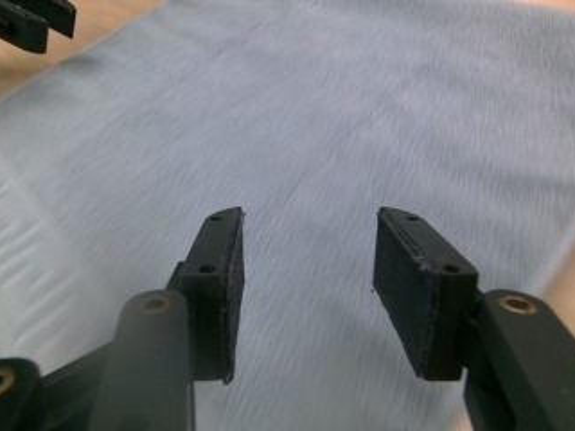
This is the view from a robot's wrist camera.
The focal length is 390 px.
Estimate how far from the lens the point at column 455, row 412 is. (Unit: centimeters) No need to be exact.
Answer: 13
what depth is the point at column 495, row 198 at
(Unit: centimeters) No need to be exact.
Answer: 18
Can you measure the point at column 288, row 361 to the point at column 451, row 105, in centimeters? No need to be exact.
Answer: 17
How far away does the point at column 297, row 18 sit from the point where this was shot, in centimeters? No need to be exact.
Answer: 31
